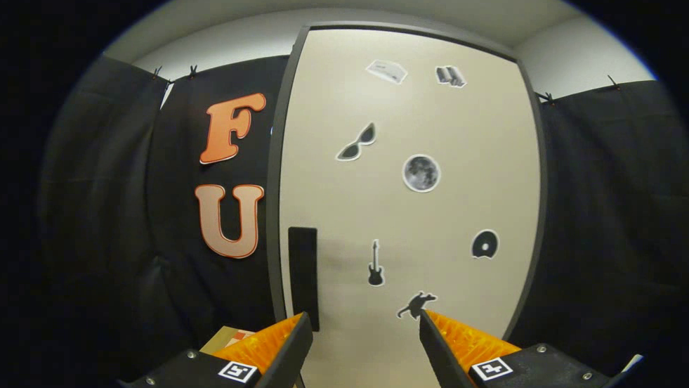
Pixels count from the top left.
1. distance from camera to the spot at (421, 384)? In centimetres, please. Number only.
25.1
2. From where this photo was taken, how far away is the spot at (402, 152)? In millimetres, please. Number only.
253
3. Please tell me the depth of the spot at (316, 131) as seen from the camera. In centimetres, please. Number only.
25.5
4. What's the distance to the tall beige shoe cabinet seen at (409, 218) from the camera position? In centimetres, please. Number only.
25.1
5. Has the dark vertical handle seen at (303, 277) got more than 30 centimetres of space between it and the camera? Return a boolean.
False
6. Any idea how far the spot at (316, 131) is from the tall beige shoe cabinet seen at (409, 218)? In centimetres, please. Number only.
15.5
